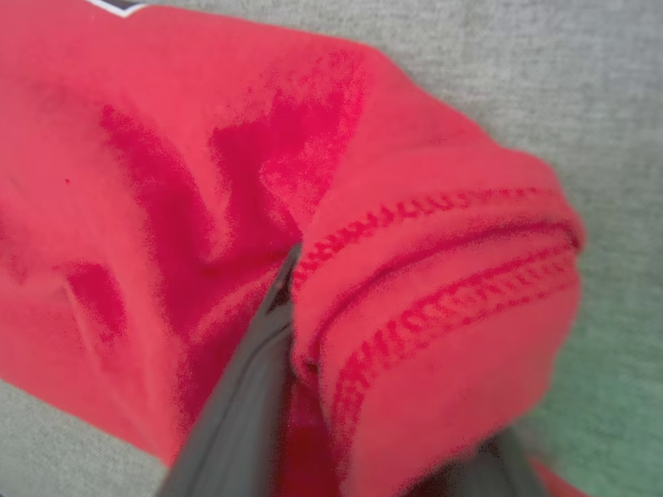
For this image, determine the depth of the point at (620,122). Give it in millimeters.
81 mm
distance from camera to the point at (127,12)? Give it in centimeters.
12.5 cm
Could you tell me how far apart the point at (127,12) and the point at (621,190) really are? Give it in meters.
0.143 m
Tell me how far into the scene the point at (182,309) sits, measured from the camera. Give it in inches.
4.5 in
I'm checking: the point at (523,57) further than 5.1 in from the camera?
No
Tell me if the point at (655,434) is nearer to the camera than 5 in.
Yes
